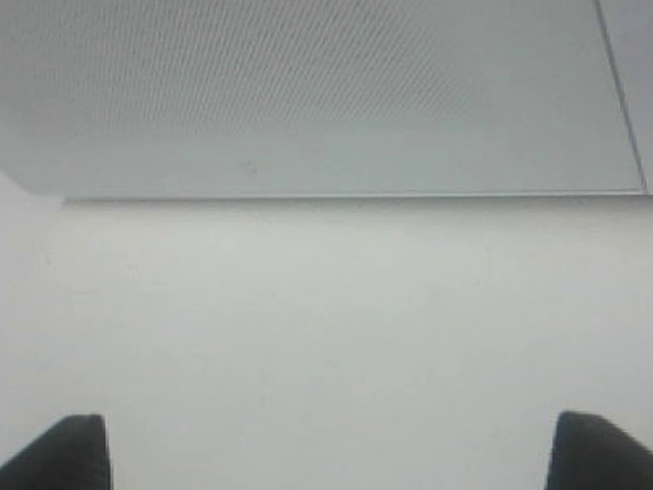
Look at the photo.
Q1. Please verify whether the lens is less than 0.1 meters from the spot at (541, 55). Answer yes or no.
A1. no

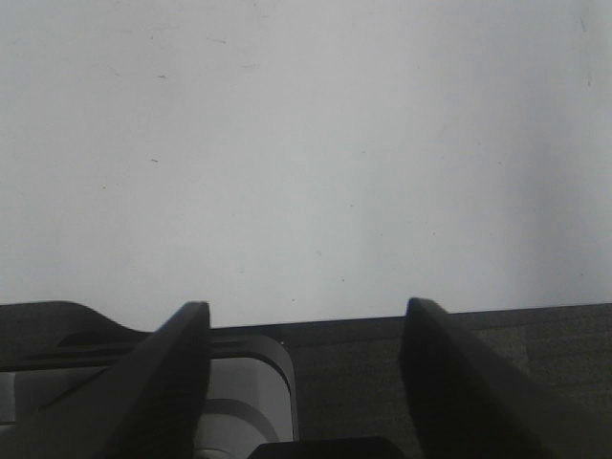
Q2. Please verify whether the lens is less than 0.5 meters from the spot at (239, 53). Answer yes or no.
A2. yes

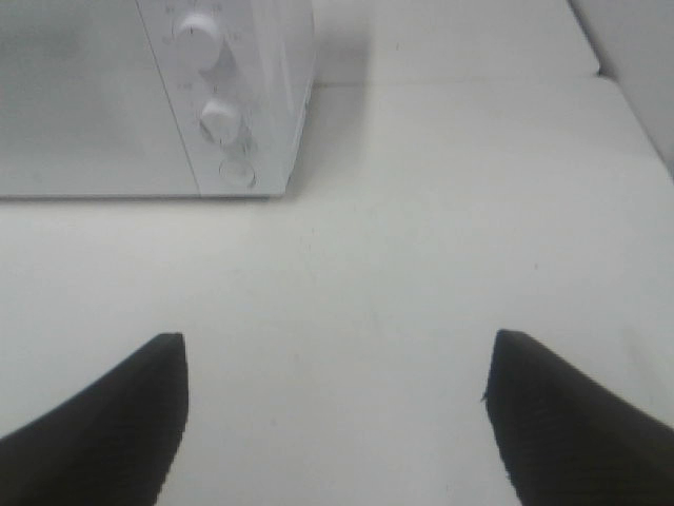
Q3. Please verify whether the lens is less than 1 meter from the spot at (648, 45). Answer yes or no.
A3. yes

